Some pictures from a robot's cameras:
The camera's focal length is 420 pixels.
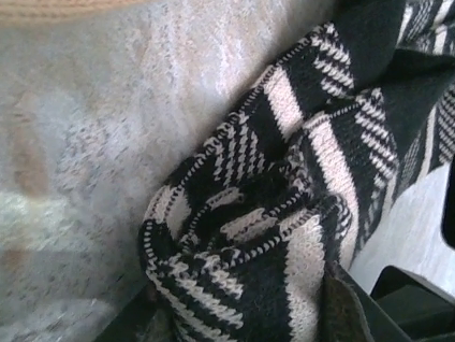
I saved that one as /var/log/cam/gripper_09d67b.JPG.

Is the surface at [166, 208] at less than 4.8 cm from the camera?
No
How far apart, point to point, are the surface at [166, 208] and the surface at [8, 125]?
3.4 cm
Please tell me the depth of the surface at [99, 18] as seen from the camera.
7.0 cm
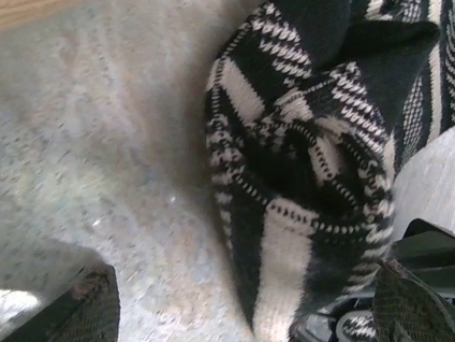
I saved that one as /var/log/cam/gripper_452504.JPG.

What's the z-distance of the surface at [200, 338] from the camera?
12.9 cm
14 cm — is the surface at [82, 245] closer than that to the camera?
Yes
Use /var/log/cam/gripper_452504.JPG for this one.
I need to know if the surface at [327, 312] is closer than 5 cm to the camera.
No
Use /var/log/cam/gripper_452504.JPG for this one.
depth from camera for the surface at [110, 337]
9.2 cm
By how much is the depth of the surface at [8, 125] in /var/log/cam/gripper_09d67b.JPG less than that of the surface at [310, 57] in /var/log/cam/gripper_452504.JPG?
4.7 cm
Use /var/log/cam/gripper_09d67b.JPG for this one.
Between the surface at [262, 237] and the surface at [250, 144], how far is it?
2.6 cm
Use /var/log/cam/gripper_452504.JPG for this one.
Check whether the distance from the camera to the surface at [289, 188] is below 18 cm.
Yes
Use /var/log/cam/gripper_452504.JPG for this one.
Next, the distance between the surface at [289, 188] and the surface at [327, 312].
5.4 cm
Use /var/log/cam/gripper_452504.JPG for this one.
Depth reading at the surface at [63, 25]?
7.8 cm
